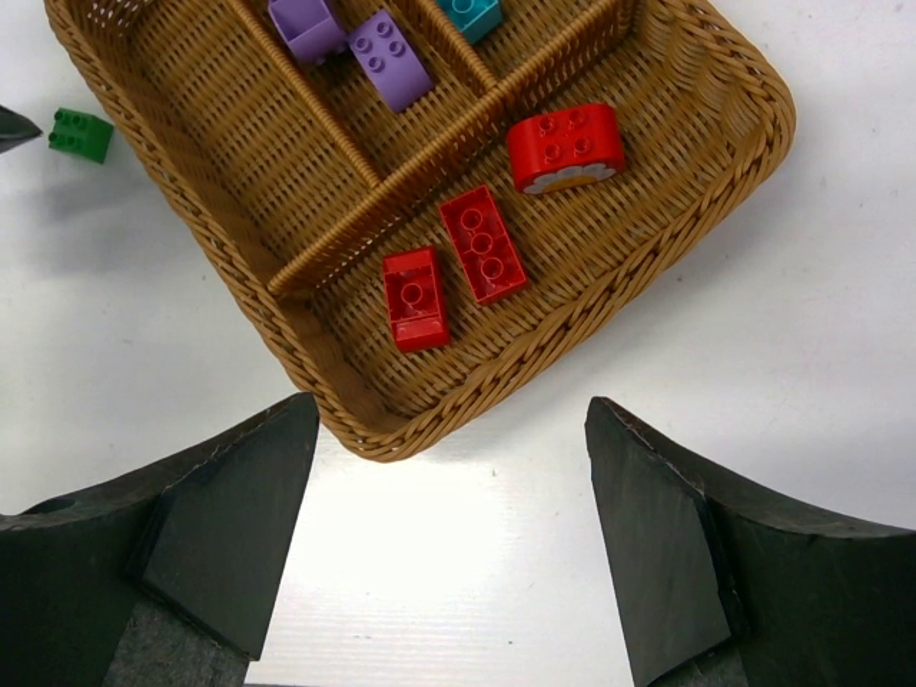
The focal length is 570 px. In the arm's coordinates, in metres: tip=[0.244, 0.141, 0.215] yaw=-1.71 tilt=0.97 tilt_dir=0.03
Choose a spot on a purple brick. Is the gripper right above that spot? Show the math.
Purple brick: pixel (379, 46)
Spot straight below the gripper: (543, 395)
Gap right in the image ≈ -0.095 m
Gap up in the image ≈ 0.215 m
Image right, in the arm's axes = (cos(yaw), sin(yaw)) = (cos(-1.71), sin(-1.71)) = (-0.139, -0.990)
Image up, in the arm's axes = (-sin(yaw), cos(yaw)) = (0.990, -0.139)
Move = gap right * image right + gap up * image up = -0.095 * (-0.139, -0.990) + 0.215 * (0.990, -0.139) = (0.226, 0.064) m
New position = tip + move = (0.244, 0.141) + (0.226, 0.064) = (0.470, 0.205) m
Length of the move = sqrt(0.226^2 + 0.064^2) = 0.235 m
Lined up (within 0.02 m)? 0.235 >= 0.02, so no
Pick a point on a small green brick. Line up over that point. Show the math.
Small green brick: pixel (80, 135)
Spot straight below the gripper: (543, 395)
Gap right in the image ≈ -0.322 m
Gap up in the image ≈ 0.181 m
Image right, in the arm's axes = (cos(yaw), sin(yaw)) = (cos(-1.71), sin(-1.71)) = (-0.139, -0.990)
Image up, in the arm's axes = (-sin(yaw), cos(yaw)) = (0.990, -0.139)
Move = gap right * image right + gap up * image up = -0.322 * (-0.139, -0.990) + 0.181 * (0.990, -0.139) = (0.224, 0.294) m
New position = tip + move = (0.244, 0.141) + (0.224, 0.294) = (0.468, 0.435) m
Length of the move = sqrt(0.224^2 + 0.294^2) = 0.370 m
Lined up to begin with (within 0.02 m)? 0.370 >= 0.02, so no
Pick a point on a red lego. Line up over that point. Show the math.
Red lego: pixel (564, 149)
Spot straight below the gripper: (543, 395)
Gap right in the image ≈ 0.018 m
Gap up in the image ≈ 0.134 m
Image right, in the arm's axes = (cos(yaw), sin(yaw)) = (cos(-1.71), sin(-1.71)) = (-0.139, -0.990)
Image up, in the arm's axes = (-sin(yaw), cos(yaw)) = (0.990, -0.139)
Move = gap right * image right + gap up * image up = 0.018 * (-0.139, -0.990) + 0.134 * (0.990, -0.139) = (0.130, -0.036) m
New position = tip + move = (0.244, 0.141) + (0.130, -0.036) = (0.374, 0.105) m
Length of the move = sqrt(0.130^2 + (-0.036)^2) = 0.135 m
Lined up to begin with (within 0.02 m)? 0.135 >= 0.02, so no
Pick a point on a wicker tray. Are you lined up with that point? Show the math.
Wicker tray: pixel (296, 182)
Spot straight below the gripper: (543, 395)
Gap right in the image ≈ -0.162 m
Gap up in the image ≈ 0.141 m
Image right, in the arm's axes = (cos(yaw), sin(yaw)) = (cos(-1.71), sin(-1.71)) = (-0.139, -0.990)
Image up, in the arm's axes = (-sin(yaw), cos(yaw)) = (0.990, -0.139)
Move = gap right * image right + gap up * image up = -0.162 * (-0.139, -0.990) + 0.141 * (0.990, -0.139) = (0.162, 0.141) m
New position = tip + move = (0.244, 0.141) + (0.162, 0.141) = (0.406, 0.282) m
Length of the move = sqrt(0.162^2 + 0.141^2) = 0.215 m
Lined up (within 0.02 m)? 0.215 >= 0.02, so no
